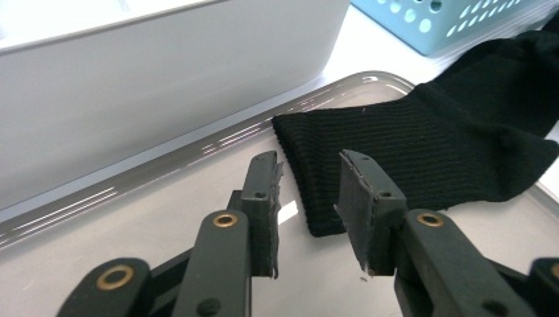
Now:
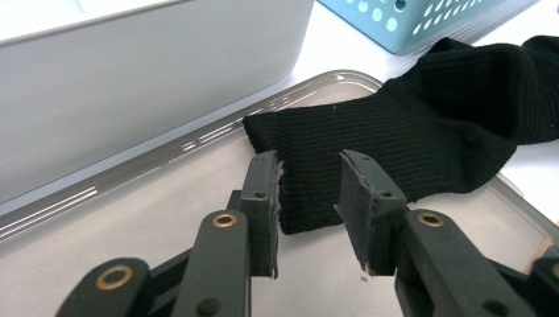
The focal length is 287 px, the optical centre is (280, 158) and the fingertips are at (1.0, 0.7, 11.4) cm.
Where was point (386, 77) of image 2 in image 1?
[417, 79]
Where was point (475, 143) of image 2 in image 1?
[511, 148]
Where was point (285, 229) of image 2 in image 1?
[314, 231]
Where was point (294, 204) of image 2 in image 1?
[324, 206]
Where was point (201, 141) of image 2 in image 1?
[222, 144]
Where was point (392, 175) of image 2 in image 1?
[421, 180]
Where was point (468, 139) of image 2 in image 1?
[504, 144]
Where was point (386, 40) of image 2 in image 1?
[418, 42]
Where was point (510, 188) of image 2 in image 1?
[551, 197]
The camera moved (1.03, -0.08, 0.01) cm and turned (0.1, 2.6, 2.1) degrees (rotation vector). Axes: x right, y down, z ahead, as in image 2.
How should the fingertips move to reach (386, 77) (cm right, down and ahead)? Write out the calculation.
Match in image 1: (417, 79)
Lens distortion: small, but the parallax is too slight for a reliable depth
Estimated depth ≈ 21.9 cm
Right of the camera = (x − centre x) × depth ÷ focal length = (386 − 280) × 21.9 ÷ 287 = 8.1 cm
Down from the camera = (y − centre y) × depth ÷ focal length = (77 − 158) × 21.9 ÷ 287 = -6.2 cm
From the fingertips = (right, down, depth) − fingertips = (8.1, -6.2, 21.9) − (1.0, 0.7, 11.4) = (7.1, -6.9, 10.5) cm
Would closing now pinch that exact spot? no
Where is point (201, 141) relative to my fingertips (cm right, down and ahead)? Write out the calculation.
Match in image 1: (222, 144)
Lens distortion: small
With the camera's turn undone = (222, 144) rotated by (-0.1, -2.6, -2.1) degrees = (208, 147)
Disparity in x = 208 − 201 = 7 px, too small to triangulate
Estimated depth ≈ 16.4 cm
Right of the camera = (x − centre x) × depth ÷ focal length = (201 − 280) × 16.4 ÷ 287 = -4.5 cm
Down from the camera = (y − centre y) × depth ÷ focal length = (141 − 158) × 16.4 ÷ 287 = -1.0 cm
From the fingertips = (right, down, depth) − fingertips = (-4.5, -1.0, 16.4) − (1.0, 0.7, 11.4) = (-5.5, -1.7, 5.0) cm
Would closing now pinch that exact spot? no
